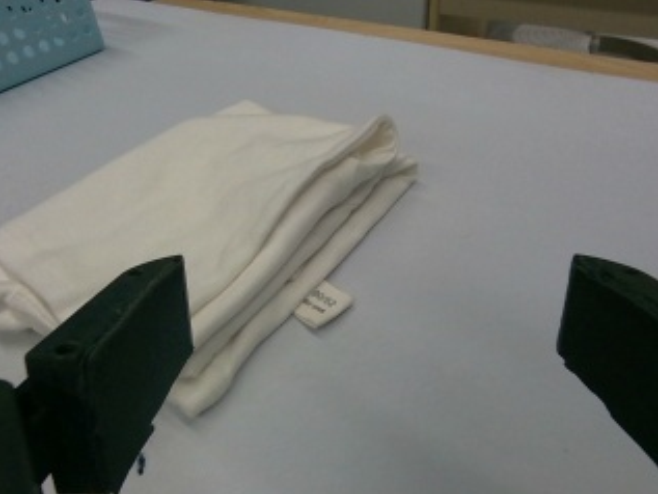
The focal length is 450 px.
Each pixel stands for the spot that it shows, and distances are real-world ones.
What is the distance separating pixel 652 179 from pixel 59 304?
0.950ft

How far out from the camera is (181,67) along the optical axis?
1.307 feet

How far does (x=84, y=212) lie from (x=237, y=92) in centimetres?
16.8

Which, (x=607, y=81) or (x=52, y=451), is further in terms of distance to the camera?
(x=607, y=81)

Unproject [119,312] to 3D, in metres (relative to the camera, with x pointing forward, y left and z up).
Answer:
(0.072, 0.033, -0.010)

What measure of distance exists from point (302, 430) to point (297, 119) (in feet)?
0.616

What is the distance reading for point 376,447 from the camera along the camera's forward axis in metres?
0.145

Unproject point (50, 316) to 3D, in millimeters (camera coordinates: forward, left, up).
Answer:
(176, 108, -27)

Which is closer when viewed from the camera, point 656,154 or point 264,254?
point 264,254

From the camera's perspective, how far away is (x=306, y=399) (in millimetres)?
160

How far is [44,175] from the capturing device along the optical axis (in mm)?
283

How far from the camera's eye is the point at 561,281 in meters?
0.189

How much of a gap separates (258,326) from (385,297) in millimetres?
54

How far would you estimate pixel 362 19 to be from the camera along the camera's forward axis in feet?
4.799

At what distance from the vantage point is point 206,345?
17.1 cm

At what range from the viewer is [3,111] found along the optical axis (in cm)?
35.9

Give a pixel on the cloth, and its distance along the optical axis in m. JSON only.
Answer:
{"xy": [208, 206], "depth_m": 0.225}

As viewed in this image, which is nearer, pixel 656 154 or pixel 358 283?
pixel 358 283
